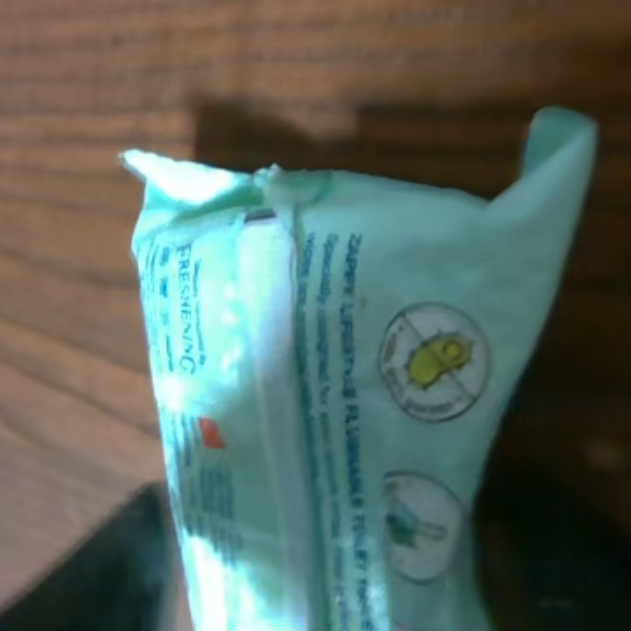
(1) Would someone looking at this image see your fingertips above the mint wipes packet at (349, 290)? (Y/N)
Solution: N
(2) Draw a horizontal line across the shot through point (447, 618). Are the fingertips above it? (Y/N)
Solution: Y
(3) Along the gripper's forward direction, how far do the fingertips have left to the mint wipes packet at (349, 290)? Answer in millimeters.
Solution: 7
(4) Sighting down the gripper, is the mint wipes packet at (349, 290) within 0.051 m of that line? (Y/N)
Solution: Y
